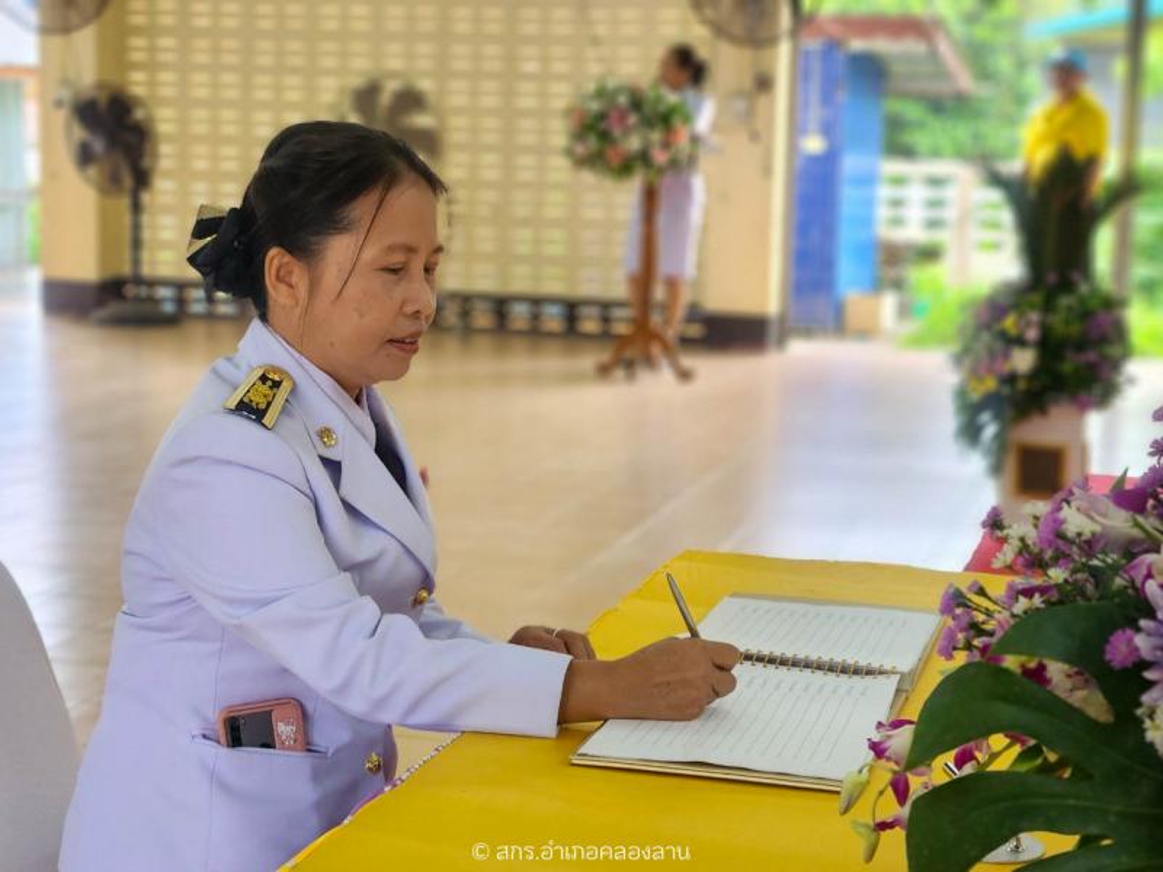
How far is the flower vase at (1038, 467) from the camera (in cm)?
515.2
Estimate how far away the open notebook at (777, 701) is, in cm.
143.3
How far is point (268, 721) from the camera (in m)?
1.46
